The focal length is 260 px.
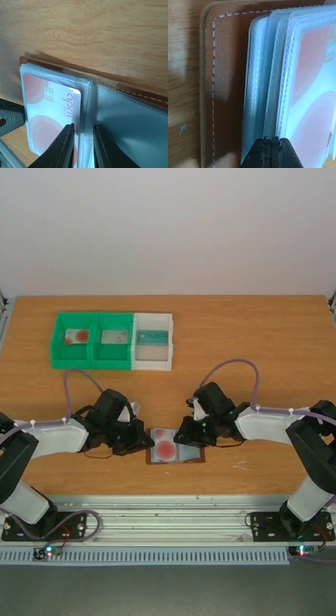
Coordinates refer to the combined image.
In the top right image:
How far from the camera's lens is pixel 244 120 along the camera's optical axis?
0.10 meters

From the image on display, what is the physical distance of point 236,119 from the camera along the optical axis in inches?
3.94

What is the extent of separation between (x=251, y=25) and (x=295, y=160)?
42 millimetres

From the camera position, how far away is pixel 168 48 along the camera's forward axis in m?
0.07

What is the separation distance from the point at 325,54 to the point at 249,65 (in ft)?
0.12

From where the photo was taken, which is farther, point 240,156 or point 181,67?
point 240,156

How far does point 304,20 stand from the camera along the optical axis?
0.275 ft

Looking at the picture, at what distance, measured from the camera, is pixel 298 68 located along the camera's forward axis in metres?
0.09

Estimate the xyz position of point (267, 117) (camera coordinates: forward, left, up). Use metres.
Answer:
(0.093, -0.005, -0.012)

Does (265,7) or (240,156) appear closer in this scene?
(265,7)

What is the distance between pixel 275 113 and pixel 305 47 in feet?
0.08

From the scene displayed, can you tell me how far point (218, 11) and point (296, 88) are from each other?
39 millimetres

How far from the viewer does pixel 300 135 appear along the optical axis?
0.11 m

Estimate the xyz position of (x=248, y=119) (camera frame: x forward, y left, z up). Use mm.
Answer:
(93, 1, -12)

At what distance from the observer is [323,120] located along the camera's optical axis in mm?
127

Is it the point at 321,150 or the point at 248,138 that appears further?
the point at 321,150

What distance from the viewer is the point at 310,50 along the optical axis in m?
0.09
